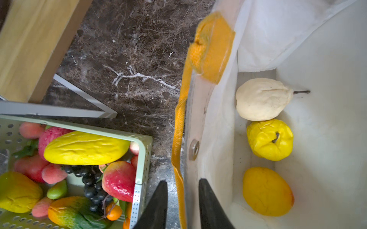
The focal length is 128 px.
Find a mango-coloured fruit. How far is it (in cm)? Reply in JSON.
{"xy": [266, 191], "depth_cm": 20.4}
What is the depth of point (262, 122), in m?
0.218
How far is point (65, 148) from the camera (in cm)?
20.0
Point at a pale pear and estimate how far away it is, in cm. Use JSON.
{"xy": [262, 98], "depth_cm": 20.3}
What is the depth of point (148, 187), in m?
0.281
